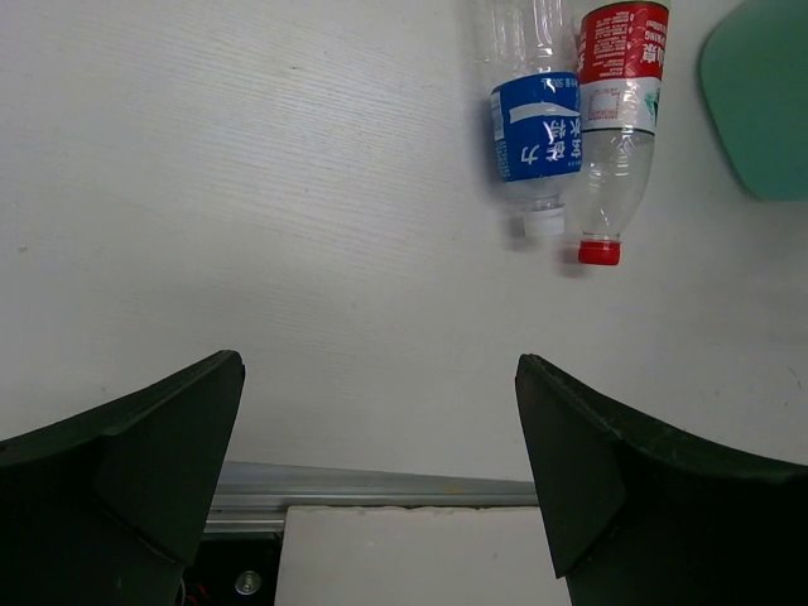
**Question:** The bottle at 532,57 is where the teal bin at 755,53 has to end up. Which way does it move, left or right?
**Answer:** left

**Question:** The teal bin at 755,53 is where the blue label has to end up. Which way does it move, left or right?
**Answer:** right

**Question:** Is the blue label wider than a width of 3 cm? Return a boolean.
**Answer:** true

